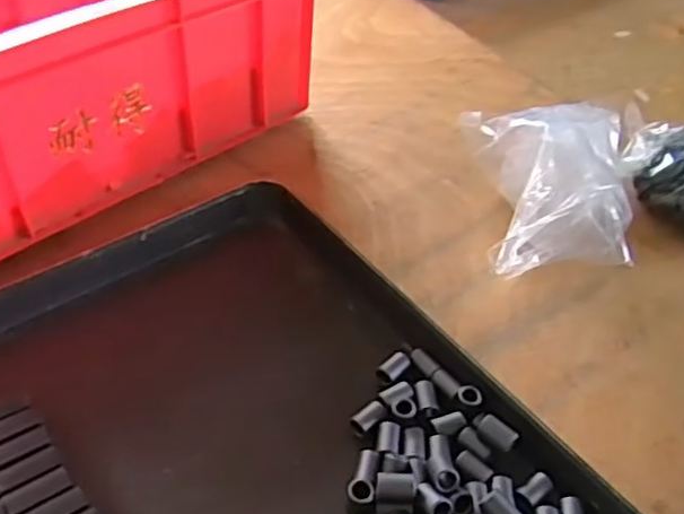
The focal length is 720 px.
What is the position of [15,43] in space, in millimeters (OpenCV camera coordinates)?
(-187, -122, 422)

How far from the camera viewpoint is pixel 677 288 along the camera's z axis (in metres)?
0.515

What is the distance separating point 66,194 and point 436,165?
0.948ft

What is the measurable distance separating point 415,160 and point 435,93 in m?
0.100

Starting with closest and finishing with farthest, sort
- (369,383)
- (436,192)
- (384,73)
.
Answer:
(369,383) → (436,192) → (384,73)

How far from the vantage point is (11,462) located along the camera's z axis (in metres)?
0.380

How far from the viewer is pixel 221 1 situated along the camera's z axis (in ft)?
1.662

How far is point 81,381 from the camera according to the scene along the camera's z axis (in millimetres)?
422

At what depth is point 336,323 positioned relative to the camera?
18.96 inches

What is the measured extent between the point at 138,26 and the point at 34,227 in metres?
0.152

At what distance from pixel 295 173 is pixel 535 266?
0.662 ft

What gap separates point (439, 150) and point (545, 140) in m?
0.121

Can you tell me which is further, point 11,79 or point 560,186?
point 560,186

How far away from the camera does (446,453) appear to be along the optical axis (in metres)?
0.396

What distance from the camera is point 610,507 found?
0.377 meters

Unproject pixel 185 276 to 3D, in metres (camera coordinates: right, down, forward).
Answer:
(-0.110, 0.014, 0.509)

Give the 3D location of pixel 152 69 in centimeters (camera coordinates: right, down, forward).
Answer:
(-13.0, -12.9, 50.5)

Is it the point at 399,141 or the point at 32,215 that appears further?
the point at 399,141

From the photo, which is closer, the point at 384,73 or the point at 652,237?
the point at 652,237

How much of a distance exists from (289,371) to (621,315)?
9.27 inches

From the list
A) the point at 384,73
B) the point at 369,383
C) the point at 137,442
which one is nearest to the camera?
the point at 137,442

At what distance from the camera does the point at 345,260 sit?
50.1cm

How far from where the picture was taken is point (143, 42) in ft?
1.601
